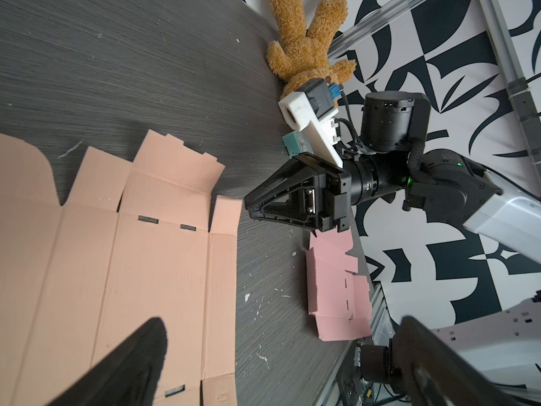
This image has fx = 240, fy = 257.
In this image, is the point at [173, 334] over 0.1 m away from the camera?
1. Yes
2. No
1.
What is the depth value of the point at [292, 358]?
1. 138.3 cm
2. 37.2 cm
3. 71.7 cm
2.
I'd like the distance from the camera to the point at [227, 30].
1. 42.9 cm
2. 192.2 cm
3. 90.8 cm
1.
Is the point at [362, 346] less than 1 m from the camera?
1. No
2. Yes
2.
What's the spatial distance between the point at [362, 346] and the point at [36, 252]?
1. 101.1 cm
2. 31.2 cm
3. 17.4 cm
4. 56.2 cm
4.
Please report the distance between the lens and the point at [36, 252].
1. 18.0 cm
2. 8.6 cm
1.
